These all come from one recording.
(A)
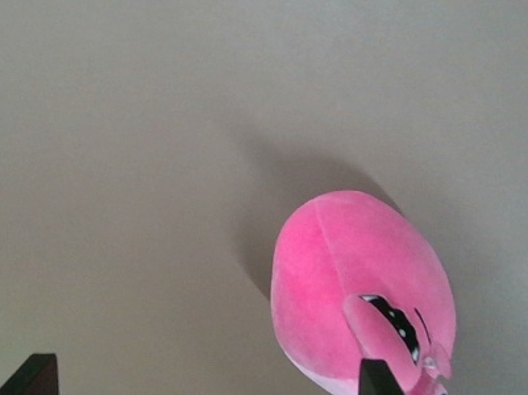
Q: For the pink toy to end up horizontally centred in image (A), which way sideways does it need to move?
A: left
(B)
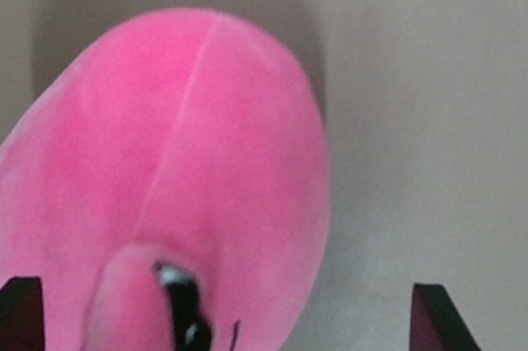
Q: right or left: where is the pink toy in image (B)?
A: left
